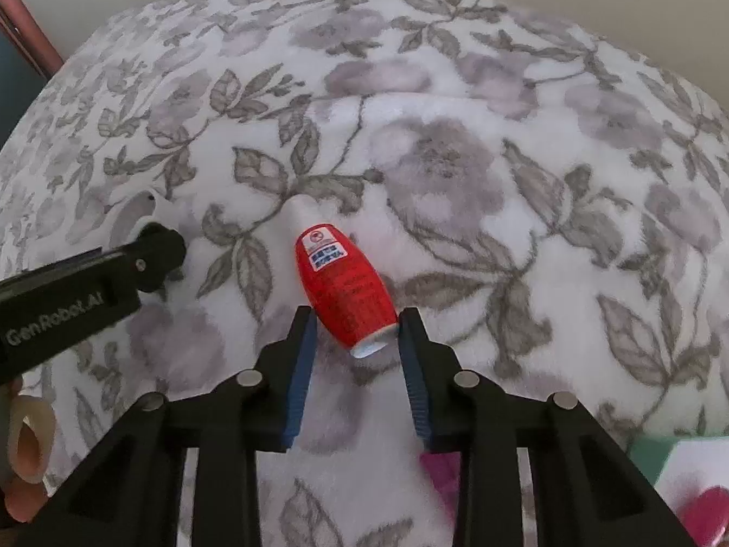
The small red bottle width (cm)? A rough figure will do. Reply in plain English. The small red bottle: about 3 cm.
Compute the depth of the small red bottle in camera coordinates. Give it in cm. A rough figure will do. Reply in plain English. I'd estimate 12 cm.
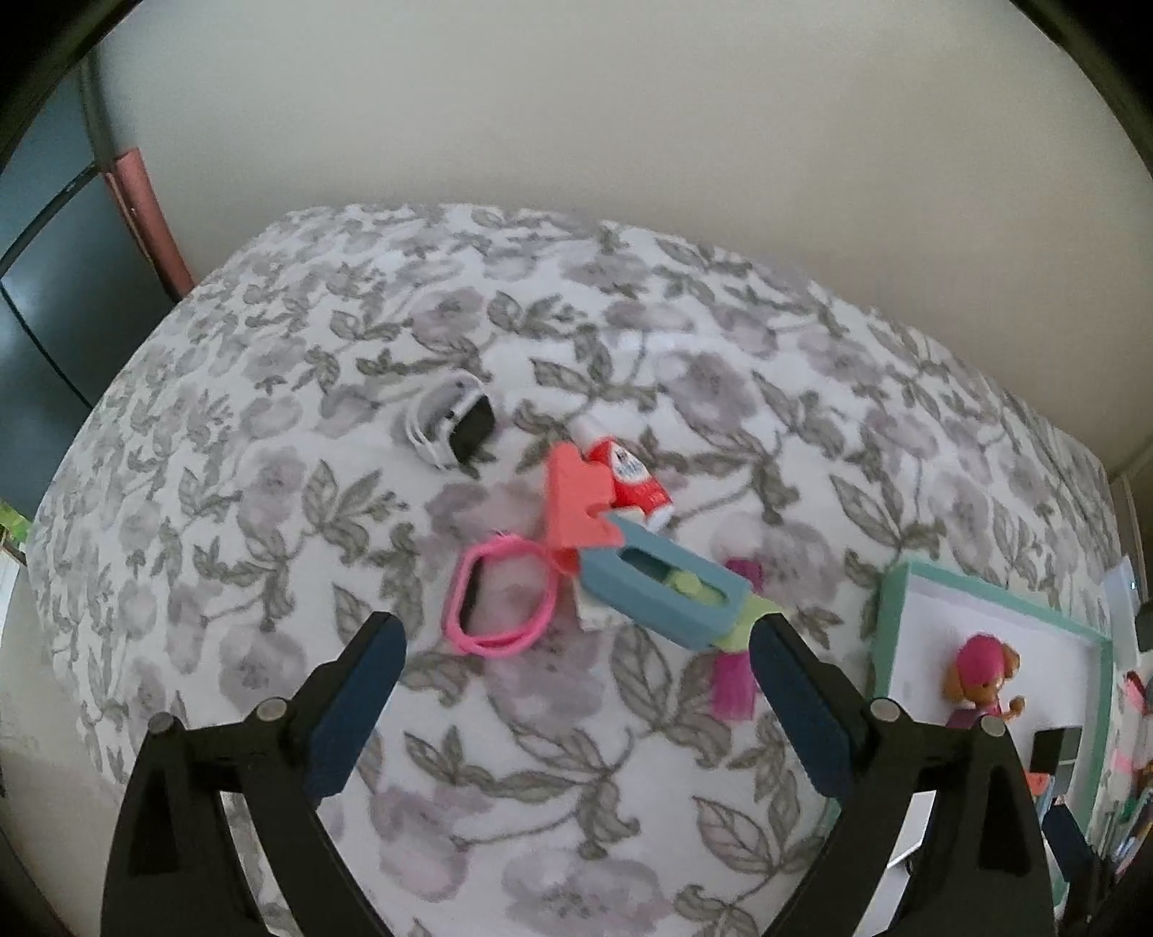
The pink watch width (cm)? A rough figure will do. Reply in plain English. The pink watch: about 5 cm.
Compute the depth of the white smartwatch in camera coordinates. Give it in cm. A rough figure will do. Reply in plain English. I'd estimate 23 cm.
